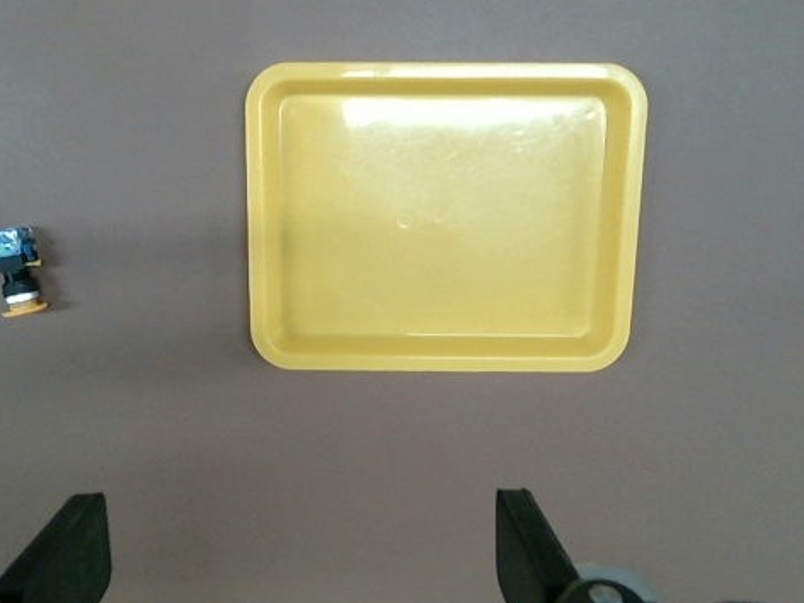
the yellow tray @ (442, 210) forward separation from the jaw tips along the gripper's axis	0.430 meters
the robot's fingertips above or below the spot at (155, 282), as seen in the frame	Below
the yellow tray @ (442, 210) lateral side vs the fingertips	Right
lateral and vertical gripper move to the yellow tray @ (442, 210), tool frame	Right by 0.099 meters, up by 0.057 meters
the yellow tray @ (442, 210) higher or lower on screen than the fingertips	Higher
